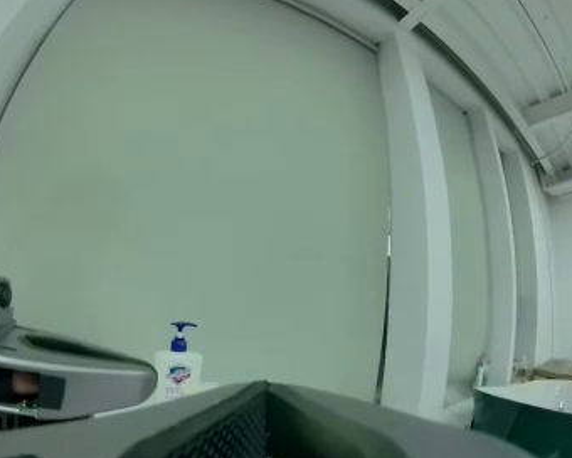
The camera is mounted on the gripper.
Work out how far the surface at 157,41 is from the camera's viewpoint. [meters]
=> Around 0.772 m.
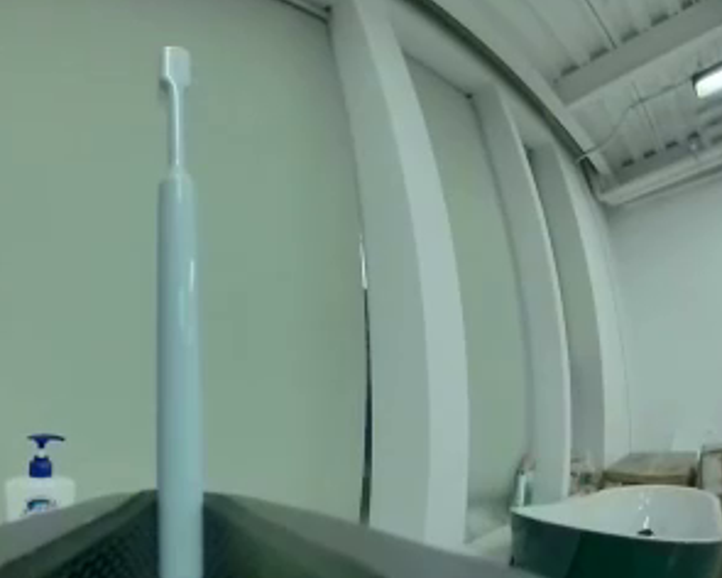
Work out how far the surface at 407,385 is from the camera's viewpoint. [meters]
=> Around 1.036 m.
